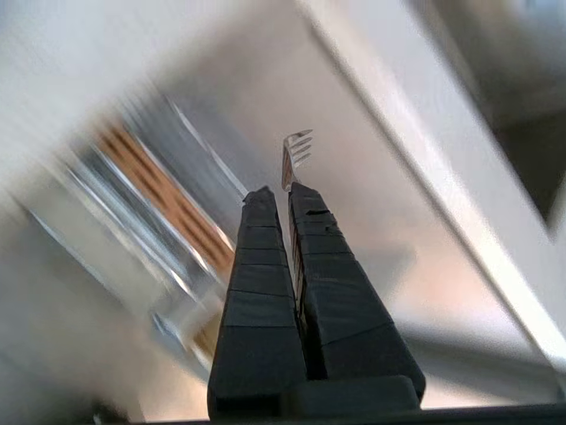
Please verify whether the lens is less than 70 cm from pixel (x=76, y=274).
No.
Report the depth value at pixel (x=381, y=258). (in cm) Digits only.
72.1
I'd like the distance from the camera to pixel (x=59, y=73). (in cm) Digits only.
25.0
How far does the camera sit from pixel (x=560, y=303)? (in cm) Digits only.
58.3
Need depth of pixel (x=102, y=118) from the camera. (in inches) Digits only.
10.3
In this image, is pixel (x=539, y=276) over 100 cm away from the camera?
No.
